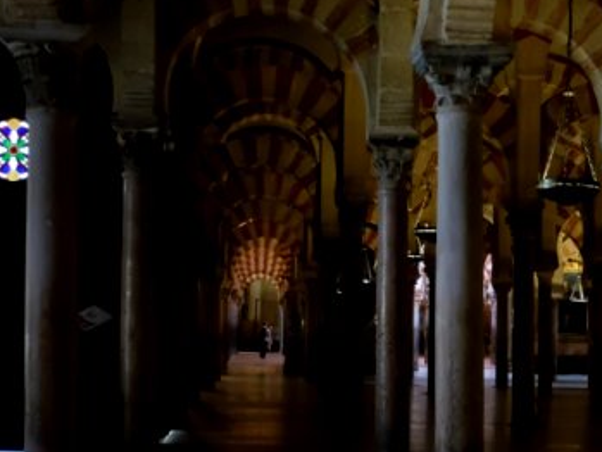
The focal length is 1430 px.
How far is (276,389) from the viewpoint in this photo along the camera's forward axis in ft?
66.4

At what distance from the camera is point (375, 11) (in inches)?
415

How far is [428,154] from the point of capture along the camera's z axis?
18.3 metres

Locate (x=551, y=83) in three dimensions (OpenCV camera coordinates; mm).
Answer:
(2724, -1566, 15491)

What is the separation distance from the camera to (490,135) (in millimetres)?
16854

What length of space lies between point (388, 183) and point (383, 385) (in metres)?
1.30

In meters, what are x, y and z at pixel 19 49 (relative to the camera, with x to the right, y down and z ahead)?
(-1.16, -0.74, 6.25)

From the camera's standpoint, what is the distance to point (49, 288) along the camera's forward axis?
621 centimetres

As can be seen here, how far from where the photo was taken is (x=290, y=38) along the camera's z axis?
45.8ft

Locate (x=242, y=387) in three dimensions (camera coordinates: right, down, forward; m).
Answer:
(-0.84, 2.34, 20.95)

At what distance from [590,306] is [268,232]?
53.3 feet

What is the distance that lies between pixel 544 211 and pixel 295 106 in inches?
134

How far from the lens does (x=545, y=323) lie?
18476mm

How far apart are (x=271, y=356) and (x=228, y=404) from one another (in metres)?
25.6

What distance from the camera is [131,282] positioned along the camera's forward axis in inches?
376

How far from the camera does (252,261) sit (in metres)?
39.8

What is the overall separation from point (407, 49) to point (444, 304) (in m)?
2.93

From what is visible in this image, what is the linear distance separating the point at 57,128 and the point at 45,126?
50mm
